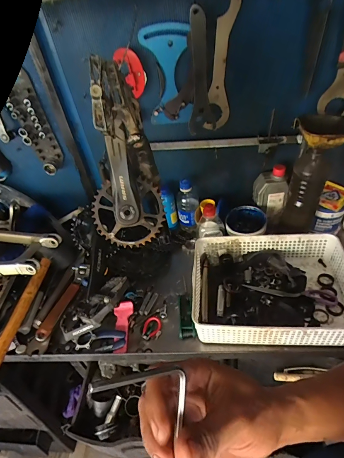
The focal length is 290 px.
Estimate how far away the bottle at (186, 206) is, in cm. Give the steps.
Edges: (187, 179), (187, 228)
Actual size across the view ≈ 14.0 cm
Size in pixels = 228 - 179 = 49 px
Distance from the camera = focal length · actual size / size in pixels = 290 · 14.0 / 49 = 82.9 cm
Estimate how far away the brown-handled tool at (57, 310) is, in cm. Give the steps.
Edges: (89, 265), (32, 354)
Actual size across the view ≈ 25.7 cm
Size in pixels = √((89 - 32)² + (354 - 265)²) = 106 px
Distance from the camera = focal length · actual size / size in pixels = 290 · 25.7 / 106 = 70.3 cm
